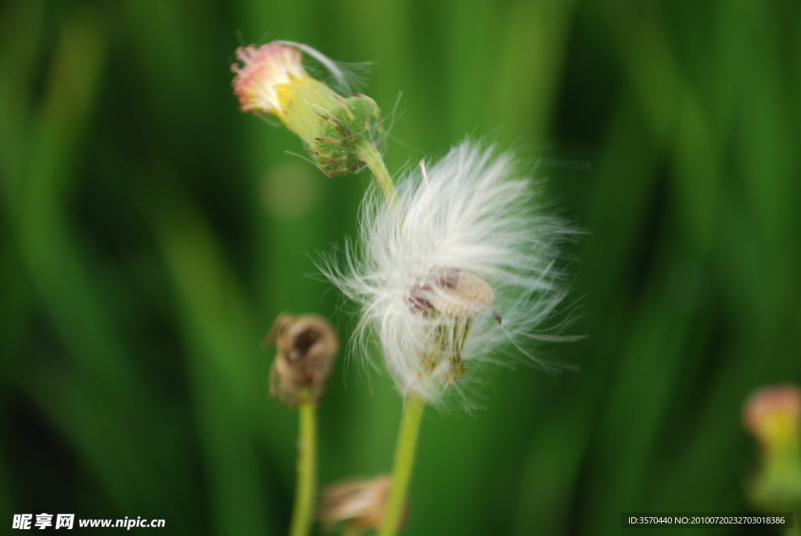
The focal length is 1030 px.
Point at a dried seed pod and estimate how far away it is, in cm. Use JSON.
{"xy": [301, 357], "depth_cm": 9.0}
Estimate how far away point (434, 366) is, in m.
0.081
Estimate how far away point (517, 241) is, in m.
0.090
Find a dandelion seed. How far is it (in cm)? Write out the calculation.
Pixel: (454, 270)
Edge pixels: (398, 386), (511, 157)
Span in pixels = √((511 − 398)² + (386 − 157)²) = 255 px
Actual span ≈ 2.2 cm
Distance = focal length × actual span / span in pixels = 1030 × 2.2 / 255 = 8.9 cm
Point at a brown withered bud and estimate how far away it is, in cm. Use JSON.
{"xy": [357, 504], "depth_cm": 10.0}
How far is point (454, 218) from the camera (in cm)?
8.8
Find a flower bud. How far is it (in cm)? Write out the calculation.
Pixel: (307, 106)
Edge pixels: (237, 52), (376, 148)
Span in pixels = √((376 − 237)² + (148 − 52)²) = 169 px
Actual span ≈ 1.3 cm
Distance = focal length × actual span / span in pixels = 1030 × 1.3 / 169 = 7.9 cm
